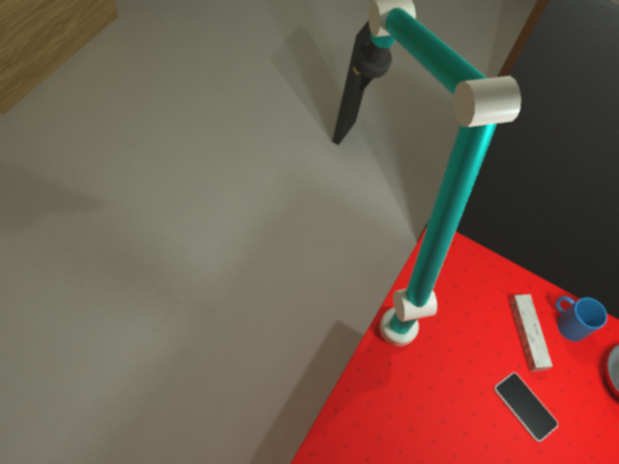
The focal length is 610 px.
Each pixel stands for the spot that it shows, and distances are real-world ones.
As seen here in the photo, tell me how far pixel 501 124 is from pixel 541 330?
2.006 feet

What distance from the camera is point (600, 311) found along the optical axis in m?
1.56

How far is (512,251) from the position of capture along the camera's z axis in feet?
7.21

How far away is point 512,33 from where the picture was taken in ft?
10.34

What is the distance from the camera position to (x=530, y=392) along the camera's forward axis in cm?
150.8

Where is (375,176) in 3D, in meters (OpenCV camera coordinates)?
(0.285, -0.239, 2.609)

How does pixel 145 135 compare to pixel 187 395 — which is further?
pixel 145 135

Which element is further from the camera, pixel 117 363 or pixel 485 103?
pixel 117 363

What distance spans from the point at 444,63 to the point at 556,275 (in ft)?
4.50

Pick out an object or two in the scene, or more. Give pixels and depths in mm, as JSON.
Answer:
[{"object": "mug", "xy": [585, 312], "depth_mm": 1604}]

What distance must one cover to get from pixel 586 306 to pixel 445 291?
364mm

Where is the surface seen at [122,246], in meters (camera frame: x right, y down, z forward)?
(-0.715, 0.054, 2.320)

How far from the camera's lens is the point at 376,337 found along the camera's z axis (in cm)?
154.4

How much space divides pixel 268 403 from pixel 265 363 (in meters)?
0.14

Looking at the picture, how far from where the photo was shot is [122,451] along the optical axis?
1.96m

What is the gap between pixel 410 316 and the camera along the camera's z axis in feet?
4.54

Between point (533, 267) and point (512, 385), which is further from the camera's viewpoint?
point (533, 267)

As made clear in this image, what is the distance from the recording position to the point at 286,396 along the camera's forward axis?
2.11 meters
